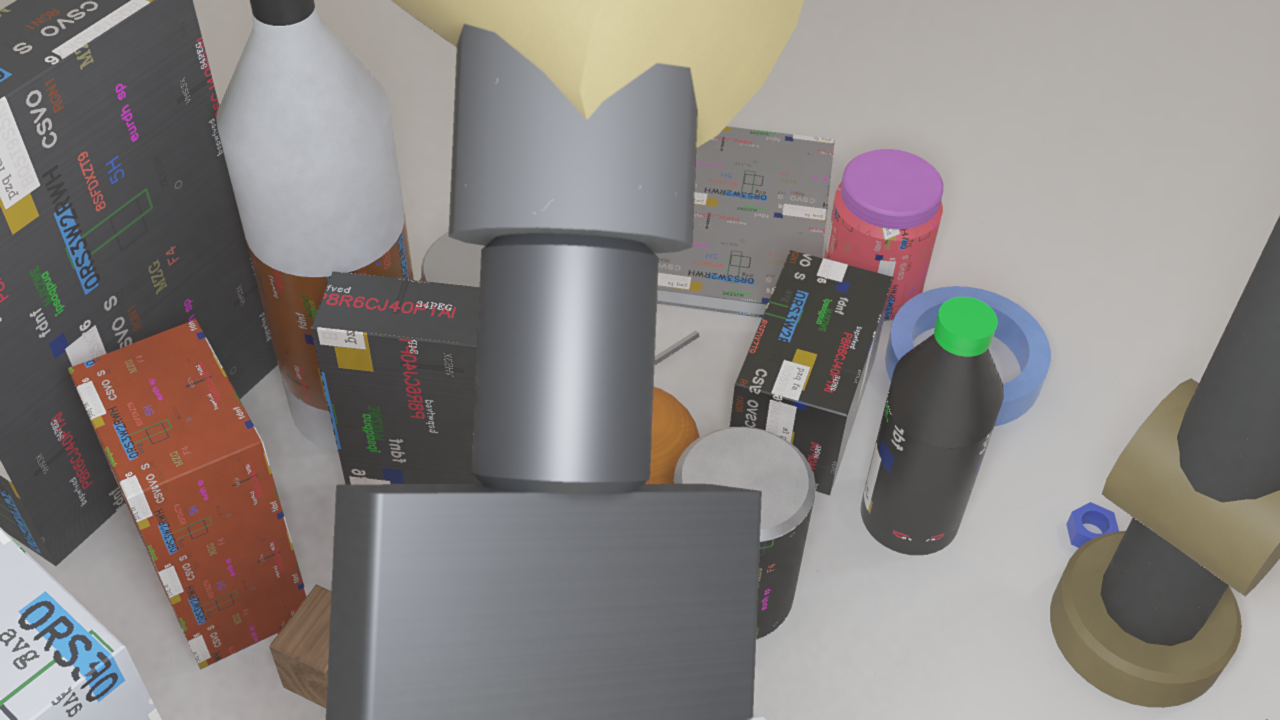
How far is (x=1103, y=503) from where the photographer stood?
85.6 cm

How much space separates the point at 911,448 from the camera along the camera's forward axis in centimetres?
76.0

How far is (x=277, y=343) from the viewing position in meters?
0.81

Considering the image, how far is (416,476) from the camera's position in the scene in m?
0.77

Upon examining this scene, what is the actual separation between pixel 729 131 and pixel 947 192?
0.17 m

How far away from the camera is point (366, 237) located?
2.441 ft

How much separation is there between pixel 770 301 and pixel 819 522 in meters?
0.14

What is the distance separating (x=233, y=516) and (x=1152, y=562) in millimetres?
465

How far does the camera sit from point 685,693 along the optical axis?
332mm

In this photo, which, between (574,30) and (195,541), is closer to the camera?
(574,30)

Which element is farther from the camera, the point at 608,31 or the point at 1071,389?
the point at 1071,389

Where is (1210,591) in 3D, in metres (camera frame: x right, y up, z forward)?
(0.291, -0.118, 0.712)

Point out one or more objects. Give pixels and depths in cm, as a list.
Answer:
- book (748,219): 99.5 cm
- box (813,359): 82.3 cm

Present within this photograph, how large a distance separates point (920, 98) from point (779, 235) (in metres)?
0.22

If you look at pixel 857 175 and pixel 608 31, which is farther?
pixel 857 175

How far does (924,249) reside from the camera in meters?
0.91

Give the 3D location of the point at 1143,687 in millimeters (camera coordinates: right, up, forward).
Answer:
(270, -175, 748)

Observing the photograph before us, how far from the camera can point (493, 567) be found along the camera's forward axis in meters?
0.30
